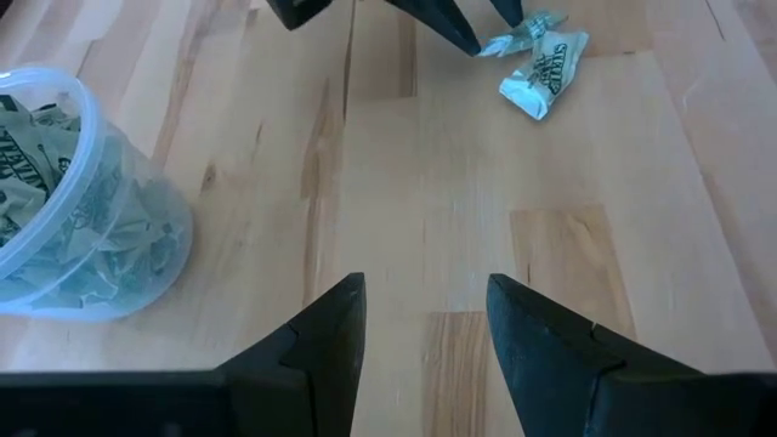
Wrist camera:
[request] If you covered the right half of this photo with your hand, would most of the filled bin at (73, 208) still be visible?
[reply] yes
[request] From the camera's view, which way should the gripper move to reach the loose sachets at (542, 67): right or left?
[reply] right
[request] To get the loose sachets at (542, 67) centred in the shot as soon as possible, should the camera turn right or left?
[reply] right
